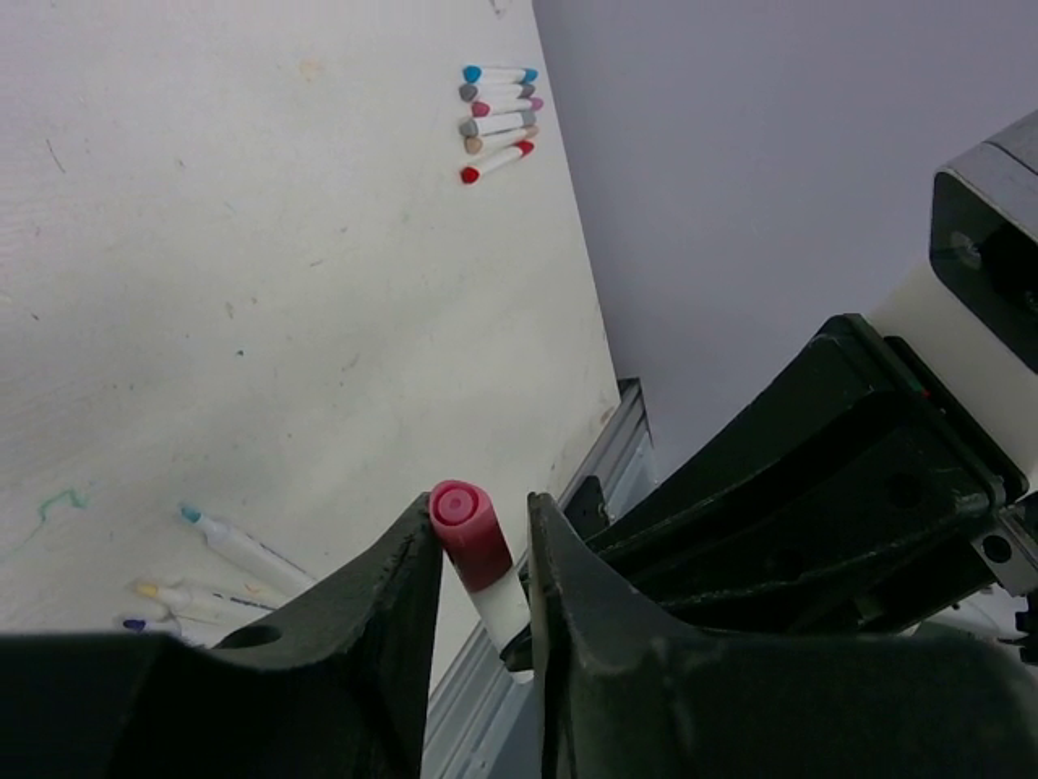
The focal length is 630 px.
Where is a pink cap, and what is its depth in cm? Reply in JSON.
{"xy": [466, 528], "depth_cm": 12.3}
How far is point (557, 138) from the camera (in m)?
0.640
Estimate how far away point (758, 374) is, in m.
0.732
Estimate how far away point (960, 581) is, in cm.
15.3
